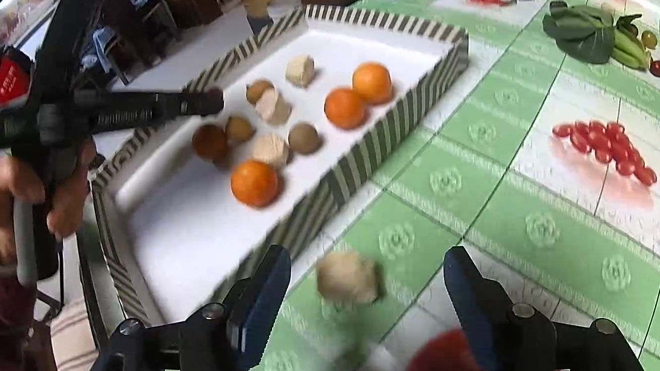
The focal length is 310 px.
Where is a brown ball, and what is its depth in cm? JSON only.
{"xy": [209, 140], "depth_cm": 22.7}
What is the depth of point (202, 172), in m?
0.235
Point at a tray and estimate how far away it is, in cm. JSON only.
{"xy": [179, 238], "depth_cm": 19.6}
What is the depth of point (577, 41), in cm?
24.7
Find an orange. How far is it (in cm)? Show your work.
Position in the image: (253, 181)
Edge pixels: (247, 205), (262, 161)
Span in pixels = sqrt((262 - 247)**2 + (205 - 161)**2) = 46 px
Real span ~ 3.0 cm
Distance = focal length * real span / span in pixels = 310 * 3.0 / 46 = 20.2 cm
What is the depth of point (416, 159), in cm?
20.5
